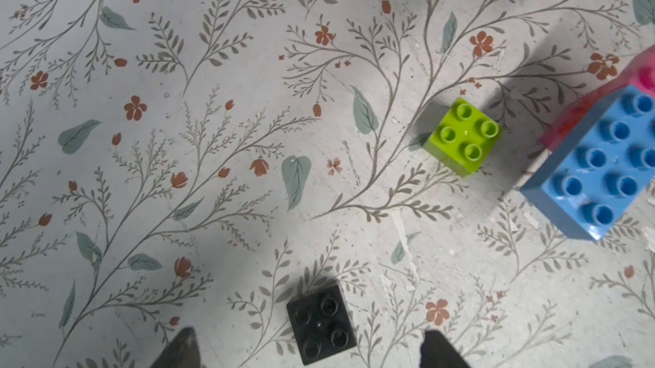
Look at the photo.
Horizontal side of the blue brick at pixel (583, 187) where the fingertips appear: left
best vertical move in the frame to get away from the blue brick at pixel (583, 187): down
